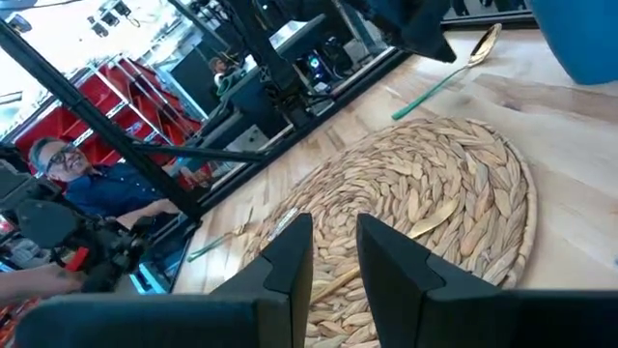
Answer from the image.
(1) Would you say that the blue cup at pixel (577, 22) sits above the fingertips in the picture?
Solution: Yes.
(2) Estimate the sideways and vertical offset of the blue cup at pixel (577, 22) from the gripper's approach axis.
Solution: 21.9 centimeters to the right / 8.5 centimeters up.
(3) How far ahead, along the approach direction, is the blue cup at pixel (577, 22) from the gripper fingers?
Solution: 20.2 centimeters.
